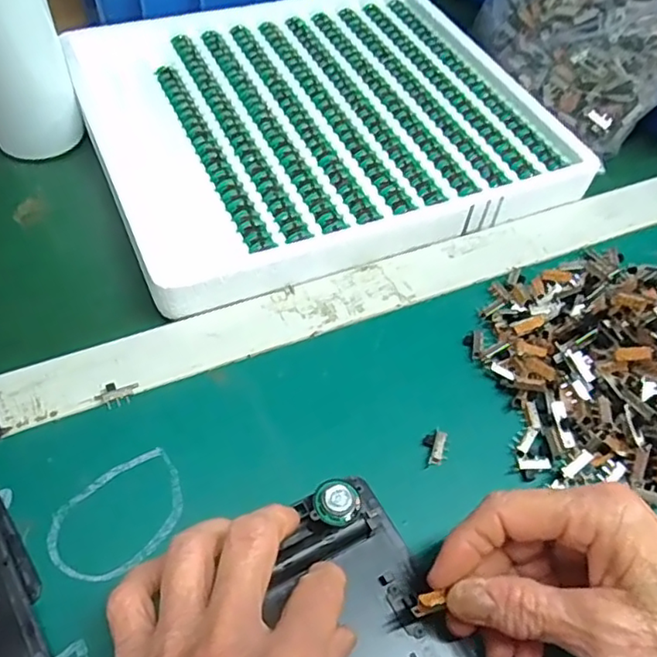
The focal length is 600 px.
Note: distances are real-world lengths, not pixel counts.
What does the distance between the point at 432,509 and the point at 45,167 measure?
358 millimetres

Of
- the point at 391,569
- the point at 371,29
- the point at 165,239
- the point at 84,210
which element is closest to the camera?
the point at 391,569

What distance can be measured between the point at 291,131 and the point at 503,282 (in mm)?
187

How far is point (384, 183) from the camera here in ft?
1.374

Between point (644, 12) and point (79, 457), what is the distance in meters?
0.473

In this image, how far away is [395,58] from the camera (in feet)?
1.694

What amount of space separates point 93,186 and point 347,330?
0.700ft

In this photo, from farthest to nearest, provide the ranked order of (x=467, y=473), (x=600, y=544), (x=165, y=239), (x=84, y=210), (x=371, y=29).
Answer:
(x=371, y=29) → (x=84, y=210) → (x=165, y=239) → (x=467, y=473) → (x=600, y=544)

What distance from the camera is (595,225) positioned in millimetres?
439

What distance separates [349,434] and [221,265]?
12.4 cm

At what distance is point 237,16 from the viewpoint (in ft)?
1.774

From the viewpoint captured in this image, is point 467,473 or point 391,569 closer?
point 391,569

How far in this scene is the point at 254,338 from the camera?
1.147 feet

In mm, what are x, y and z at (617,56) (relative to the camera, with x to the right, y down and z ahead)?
(200, -189, 444)

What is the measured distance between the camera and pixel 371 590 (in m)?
0.268

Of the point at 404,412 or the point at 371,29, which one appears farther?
the point at 371,29

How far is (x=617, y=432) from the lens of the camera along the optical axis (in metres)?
0.308

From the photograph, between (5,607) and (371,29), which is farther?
(371,29)

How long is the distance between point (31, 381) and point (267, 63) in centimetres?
32.1

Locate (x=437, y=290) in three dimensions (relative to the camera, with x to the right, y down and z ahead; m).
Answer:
(0.068, -0.023, 0.386)

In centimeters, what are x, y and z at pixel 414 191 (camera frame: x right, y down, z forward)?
(5.7, -9.2, 41.7)

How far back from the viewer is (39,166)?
43.7 cm

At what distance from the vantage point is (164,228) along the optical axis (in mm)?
369
